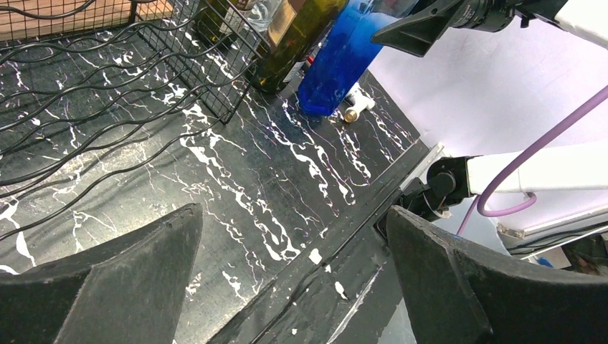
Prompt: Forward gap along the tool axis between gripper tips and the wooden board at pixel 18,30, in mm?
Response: 259

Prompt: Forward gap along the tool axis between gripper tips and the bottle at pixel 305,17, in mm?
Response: 344

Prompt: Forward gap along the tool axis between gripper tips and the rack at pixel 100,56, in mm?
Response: 278

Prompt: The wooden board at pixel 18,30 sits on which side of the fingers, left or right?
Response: left

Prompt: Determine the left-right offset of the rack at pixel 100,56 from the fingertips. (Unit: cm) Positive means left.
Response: 25

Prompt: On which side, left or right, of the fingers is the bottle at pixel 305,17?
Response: right

